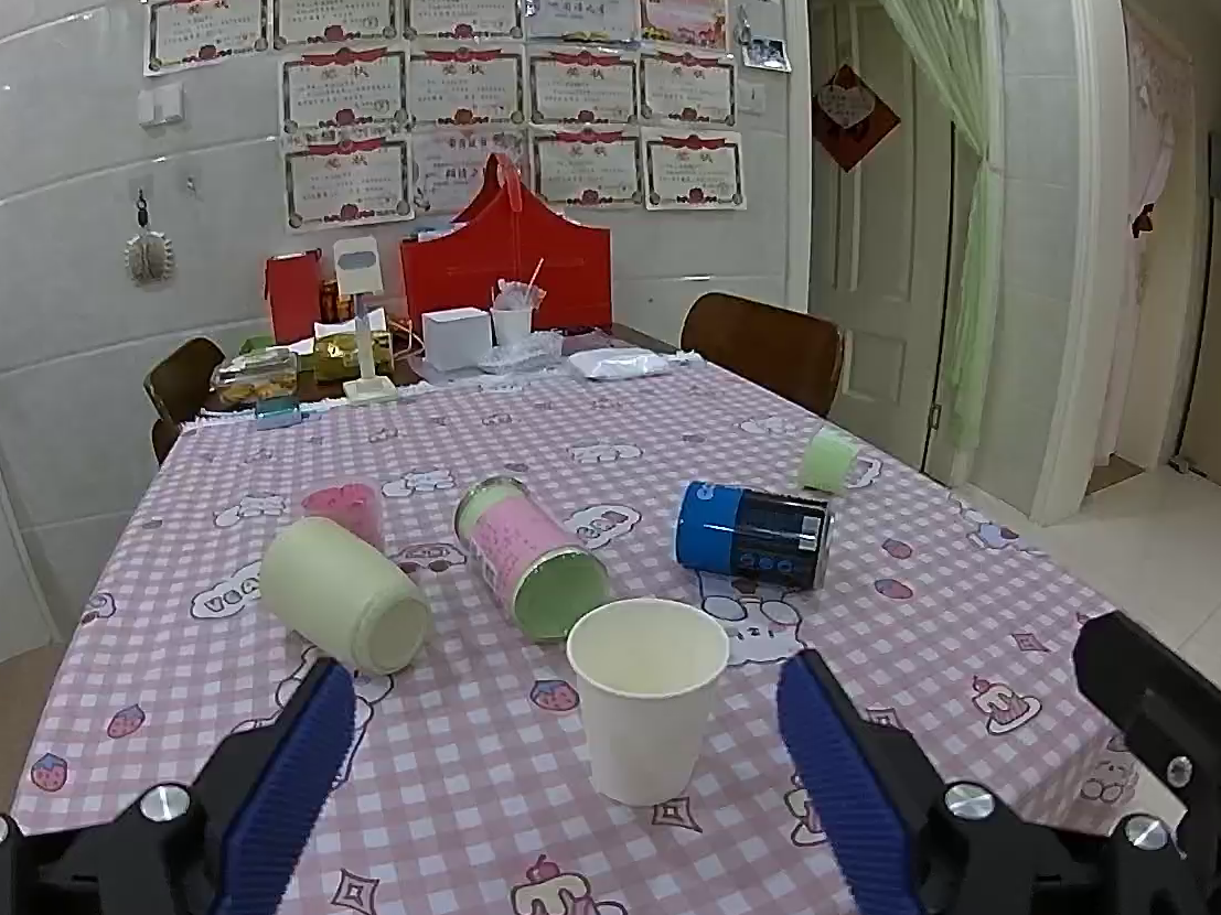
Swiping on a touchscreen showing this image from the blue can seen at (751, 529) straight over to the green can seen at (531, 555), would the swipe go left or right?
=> left
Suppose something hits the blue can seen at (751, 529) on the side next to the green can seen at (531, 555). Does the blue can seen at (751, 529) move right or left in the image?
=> right
